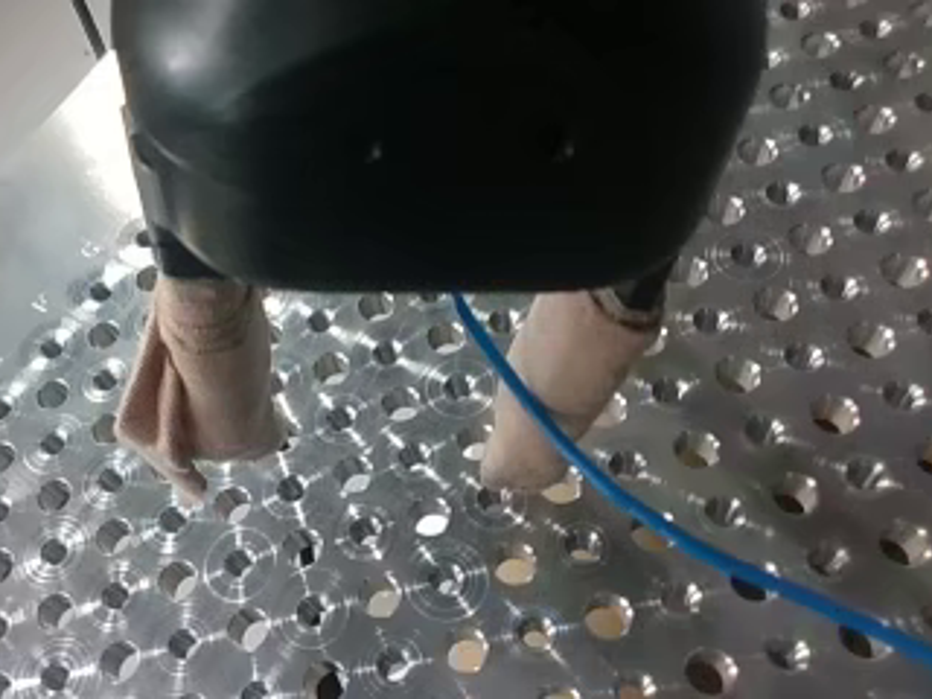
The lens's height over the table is 0.180 m.
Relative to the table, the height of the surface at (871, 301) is 0.000 m.
